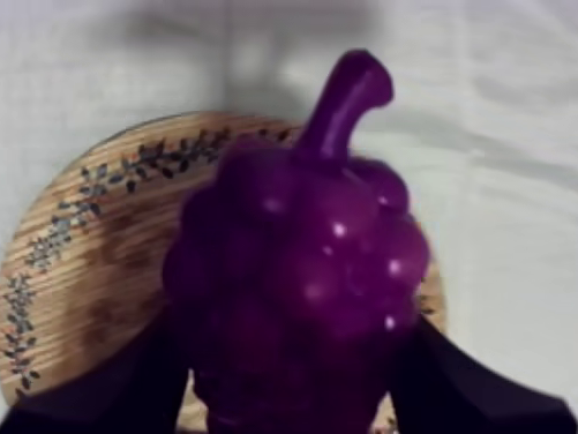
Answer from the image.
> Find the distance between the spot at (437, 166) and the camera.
From the viewpoint of this photo, the spot at (437, 166) is 0.291 m away.
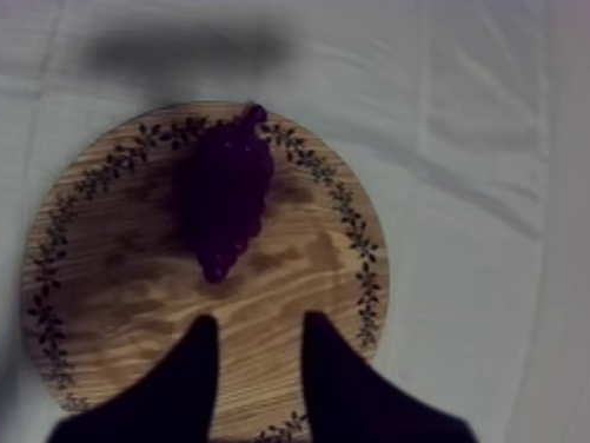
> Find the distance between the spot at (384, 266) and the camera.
From the viewpoint of this photo, the spot at (384, 266) is 0.400 m away.
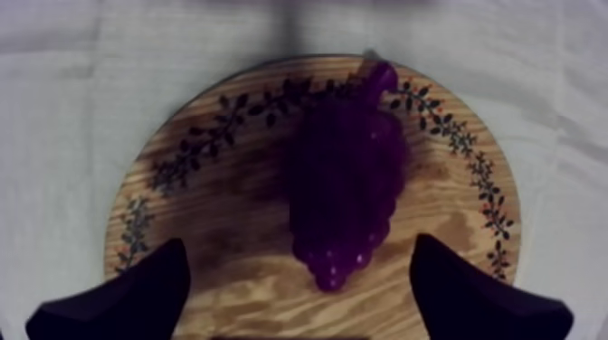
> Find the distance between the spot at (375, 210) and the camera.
From the viewpoint of this photo, the spot at (375, 210) is 0.166 m away.
